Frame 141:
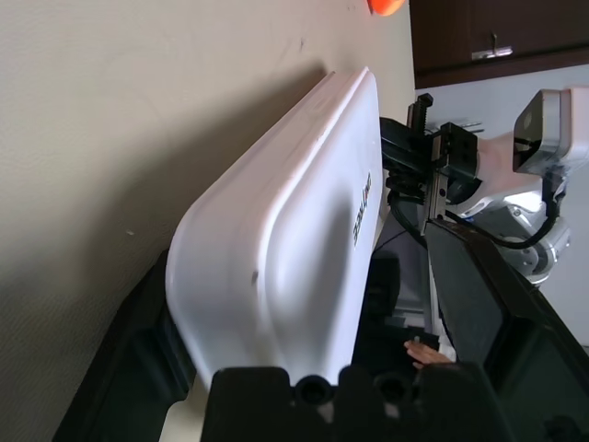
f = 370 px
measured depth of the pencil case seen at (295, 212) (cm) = 9.6
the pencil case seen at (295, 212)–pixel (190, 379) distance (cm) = 4.9
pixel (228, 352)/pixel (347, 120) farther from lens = pixel (347, 120)
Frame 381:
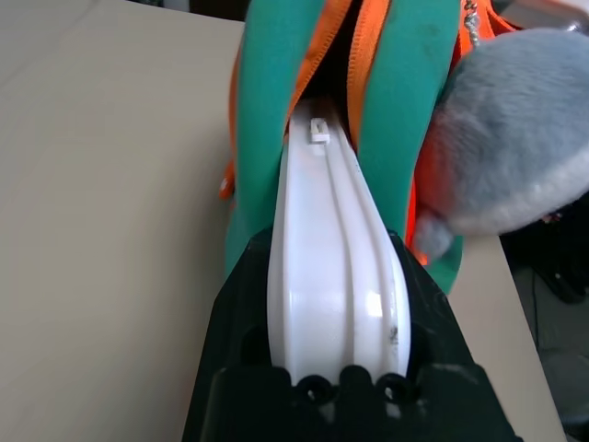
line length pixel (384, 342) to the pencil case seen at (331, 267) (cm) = 1.9
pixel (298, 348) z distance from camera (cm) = 7.1
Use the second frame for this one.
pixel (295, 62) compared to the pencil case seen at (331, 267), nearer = pencil case seen at (331, 267)
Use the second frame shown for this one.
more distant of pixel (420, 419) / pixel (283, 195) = pixel (283, 195)
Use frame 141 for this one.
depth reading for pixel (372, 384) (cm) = 6.3
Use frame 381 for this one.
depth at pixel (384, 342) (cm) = 6.9
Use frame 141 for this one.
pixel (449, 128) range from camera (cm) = 28.2
